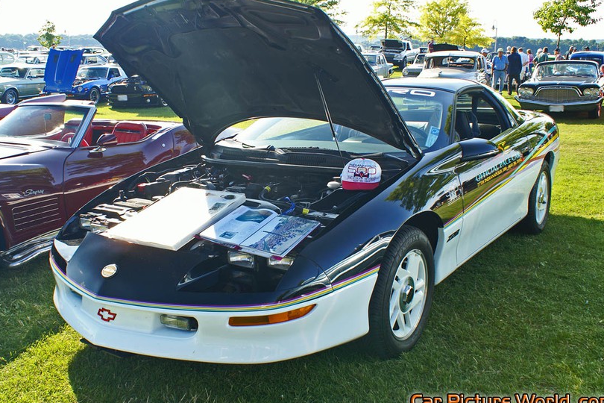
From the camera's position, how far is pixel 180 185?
363cm

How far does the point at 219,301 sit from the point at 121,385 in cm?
86

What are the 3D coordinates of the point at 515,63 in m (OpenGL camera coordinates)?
(7.29, 4.70, -17.14)

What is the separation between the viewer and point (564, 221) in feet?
16.9

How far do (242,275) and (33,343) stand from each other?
1608 millimetres

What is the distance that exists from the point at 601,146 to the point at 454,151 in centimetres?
710

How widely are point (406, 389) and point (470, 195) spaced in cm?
142

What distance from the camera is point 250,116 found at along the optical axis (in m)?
3.84

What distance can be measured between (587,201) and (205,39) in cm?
480

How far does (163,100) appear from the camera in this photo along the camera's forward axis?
386 centimetres

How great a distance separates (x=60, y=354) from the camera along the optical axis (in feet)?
9.86

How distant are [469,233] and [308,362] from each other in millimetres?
1451

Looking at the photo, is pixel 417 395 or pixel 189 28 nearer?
pixel 417 395

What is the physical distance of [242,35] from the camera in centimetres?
298

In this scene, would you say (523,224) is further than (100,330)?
Yes

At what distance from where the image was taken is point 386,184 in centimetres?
287

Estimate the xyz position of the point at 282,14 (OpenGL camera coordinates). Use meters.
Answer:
(-0.10, 0.95, -2.54)

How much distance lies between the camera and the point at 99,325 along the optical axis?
2.48m

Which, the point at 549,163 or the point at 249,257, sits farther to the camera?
the point at 549,163

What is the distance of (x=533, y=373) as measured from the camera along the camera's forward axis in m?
2.70

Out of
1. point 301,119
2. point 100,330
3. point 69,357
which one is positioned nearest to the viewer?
point 100,330

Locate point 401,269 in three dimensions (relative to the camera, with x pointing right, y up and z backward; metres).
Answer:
(0.56, -0.38, -2.81)

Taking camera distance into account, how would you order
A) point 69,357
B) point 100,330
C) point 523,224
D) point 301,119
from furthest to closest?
point 523,224 > point 301,119 > point 69,357 > point 100,330
